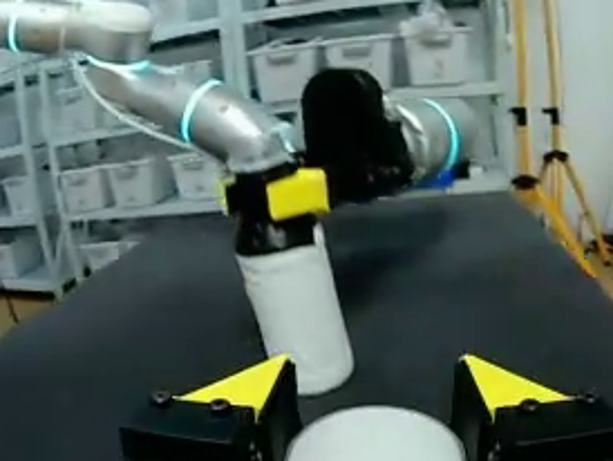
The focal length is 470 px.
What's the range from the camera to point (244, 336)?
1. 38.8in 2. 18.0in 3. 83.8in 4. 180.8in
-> 2
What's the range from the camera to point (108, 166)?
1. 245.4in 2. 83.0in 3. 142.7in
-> 2
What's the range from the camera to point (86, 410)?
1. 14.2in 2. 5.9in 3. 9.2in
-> 1
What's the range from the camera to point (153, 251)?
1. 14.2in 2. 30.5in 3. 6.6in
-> 2
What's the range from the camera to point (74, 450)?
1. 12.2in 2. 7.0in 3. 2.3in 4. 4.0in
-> 1
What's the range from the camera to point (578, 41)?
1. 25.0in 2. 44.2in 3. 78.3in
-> 3
